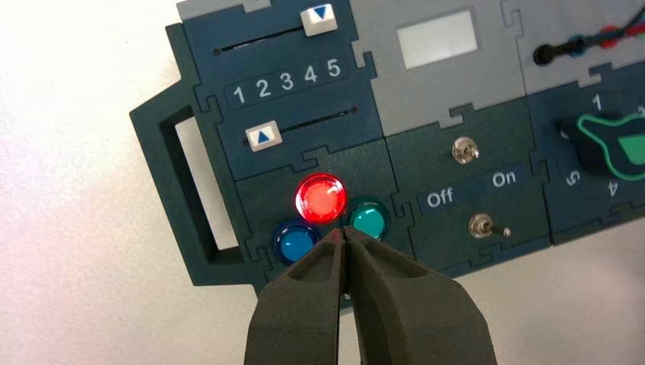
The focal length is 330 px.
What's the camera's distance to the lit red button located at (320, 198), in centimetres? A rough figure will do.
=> approximately 21 cm
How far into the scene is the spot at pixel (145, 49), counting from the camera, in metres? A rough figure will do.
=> approximately 0.27 m
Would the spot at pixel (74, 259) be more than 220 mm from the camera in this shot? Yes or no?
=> yes
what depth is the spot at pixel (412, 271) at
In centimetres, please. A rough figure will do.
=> approximately 9 cm
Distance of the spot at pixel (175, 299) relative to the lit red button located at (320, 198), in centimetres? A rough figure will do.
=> approximately 19 cm
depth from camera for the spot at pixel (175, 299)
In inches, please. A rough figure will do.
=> approximately 12 in
